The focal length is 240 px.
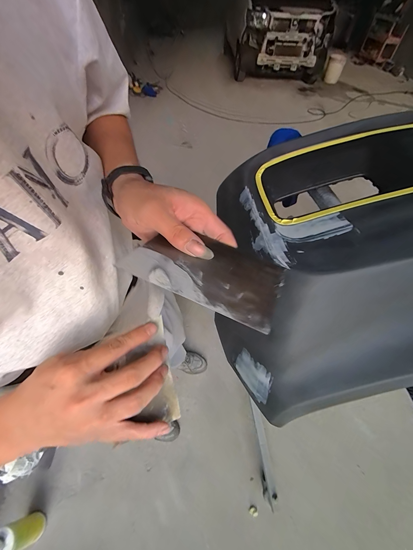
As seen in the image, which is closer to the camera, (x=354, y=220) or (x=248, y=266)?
(x=248, y=266)

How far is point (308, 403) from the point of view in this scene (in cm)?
31.1

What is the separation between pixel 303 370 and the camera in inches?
12.49

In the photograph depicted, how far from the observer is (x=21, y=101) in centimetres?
17.8

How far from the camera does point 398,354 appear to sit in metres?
0.295

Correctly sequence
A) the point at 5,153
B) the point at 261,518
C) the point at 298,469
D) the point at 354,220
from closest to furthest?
the point at 5,153, the point at 354,220, the point at 261,518, the point at 298,469

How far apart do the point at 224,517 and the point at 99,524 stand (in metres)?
0.468

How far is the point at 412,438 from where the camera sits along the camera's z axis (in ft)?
3.201

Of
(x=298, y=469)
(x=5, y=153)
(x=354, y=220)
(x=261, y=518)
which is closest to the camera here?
(x=5, y=153)

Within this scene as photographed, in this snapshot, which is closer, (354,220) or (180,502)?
(354,220)

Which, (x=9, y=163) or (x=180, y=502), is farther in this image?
(x=180, y=502)

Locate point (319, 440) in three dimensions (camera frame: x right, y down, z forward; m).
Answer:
(0.519, 0.763, 1.089)

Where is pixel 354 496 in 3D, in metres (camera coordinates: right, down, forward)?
(0.577, 0.867, 0.924)

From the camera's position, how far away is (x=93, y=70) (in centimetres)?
25.6

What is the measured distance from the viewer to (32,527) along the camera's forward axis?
0.769 metres

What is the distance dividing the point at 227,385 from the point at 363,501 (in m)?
0.655

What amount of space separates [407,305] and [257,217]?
0.757 ft

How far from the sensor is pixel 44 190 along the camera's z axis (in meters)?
0.202

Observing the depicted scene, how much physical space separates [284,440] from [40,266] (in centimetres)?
129.4

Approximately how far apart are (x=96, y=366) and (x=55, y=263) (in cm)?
10.9

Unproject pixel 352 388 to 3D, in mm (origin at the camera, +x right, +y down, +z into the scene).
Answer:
(184, 143, 298)

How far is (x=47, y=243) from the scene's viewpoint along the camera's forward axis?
0.218 meters

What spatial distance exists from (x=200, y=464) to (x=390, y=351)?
1028mm
